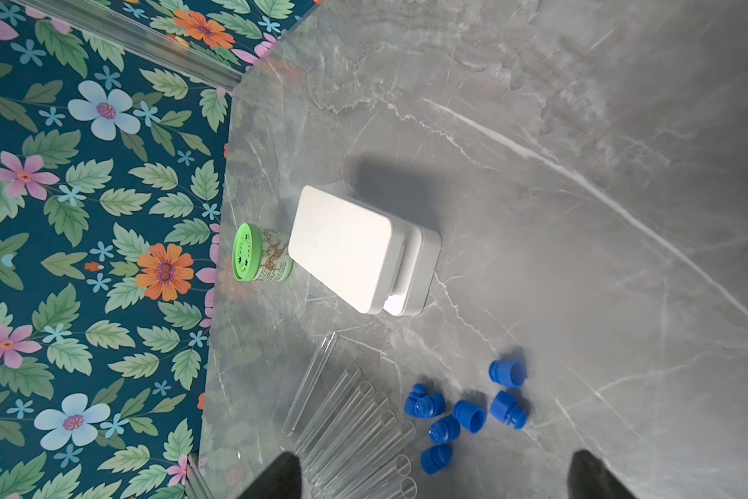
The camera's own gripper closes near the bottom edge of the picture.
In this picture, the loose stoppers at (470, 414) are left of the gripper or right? Right
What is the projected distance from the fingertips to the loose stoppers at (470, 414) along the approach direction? 9.5 centimeters
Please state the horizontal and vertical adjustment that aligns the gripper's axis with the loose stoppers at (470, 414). Right 2.8 centimeters, down 8.2 centimeters
